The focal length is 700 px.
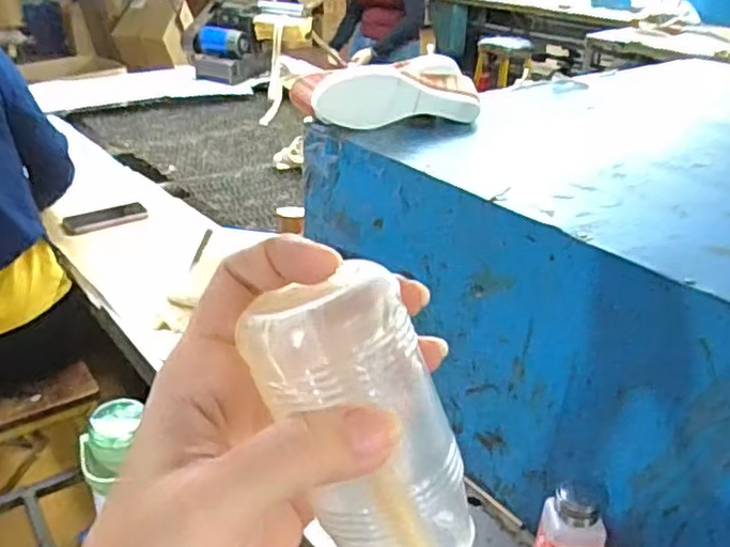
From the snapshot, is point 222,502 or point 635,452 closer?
point 222,502

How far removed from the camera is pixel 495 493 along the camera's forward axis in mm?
801

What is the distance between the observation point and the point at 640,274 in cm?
57.6

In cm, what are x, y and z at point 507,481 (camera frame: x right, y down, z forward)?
(15.8, 23.2, 78.0)

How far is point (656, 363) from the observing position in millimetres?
586

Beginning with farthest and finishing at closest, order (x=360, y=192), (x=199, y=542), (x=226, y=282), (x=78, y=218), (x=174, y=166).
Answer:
(x=174, y=166) → (x=78, y=218) → (x=360, y=192) → (x=226, y=282) → (x=199, y=542)

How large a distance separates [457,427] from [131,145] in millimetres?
1498

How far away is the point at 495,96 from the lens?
1.14 meters

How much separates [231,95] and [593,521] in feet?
6.91

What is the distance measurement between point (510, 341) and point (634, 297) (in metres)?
0.16

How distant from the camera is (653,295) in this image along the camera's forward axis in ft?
1.87

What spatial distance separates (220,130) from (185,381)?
80.66 inches

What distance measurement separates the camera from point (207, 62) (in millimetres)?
2416

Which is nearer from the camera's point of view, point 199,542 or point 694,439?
point 199,542

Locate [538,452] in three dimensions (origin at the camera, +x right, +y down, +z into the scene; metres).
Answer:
(0.179, 0.185, 0.723)

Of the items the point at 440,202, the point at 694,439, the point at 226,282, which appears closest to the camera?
the point at 226,282

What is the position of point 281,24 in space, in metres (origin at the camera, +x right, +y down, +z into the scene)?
(-0.284, -0.849, 2.382)

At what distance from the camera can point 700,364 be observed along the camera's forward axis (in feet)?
1.82

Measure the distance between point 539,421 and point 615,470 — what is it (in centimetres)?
9.0

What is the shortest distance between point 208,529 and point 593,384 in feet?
1.77

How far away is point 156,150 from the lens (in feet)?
6.42

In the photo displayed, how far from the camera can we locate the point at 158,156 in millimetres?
1901

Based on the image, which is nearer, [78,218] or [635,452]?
[635,452]
